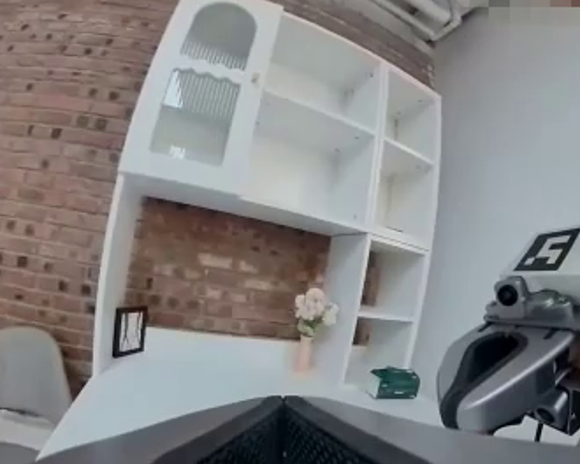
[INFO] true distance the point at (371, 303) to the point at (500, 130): 97 centimetres
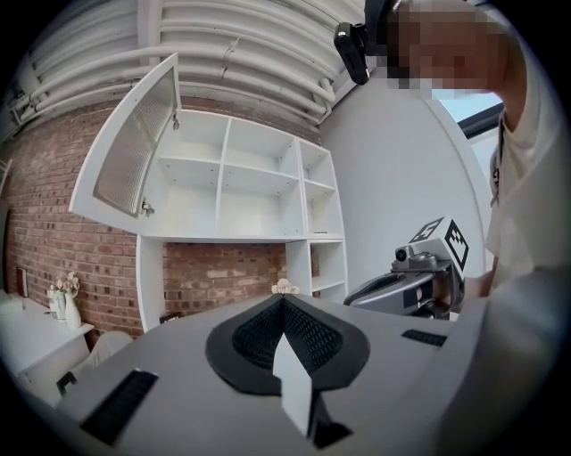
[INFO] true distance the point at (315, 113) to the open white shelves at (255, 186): 115 centimetres
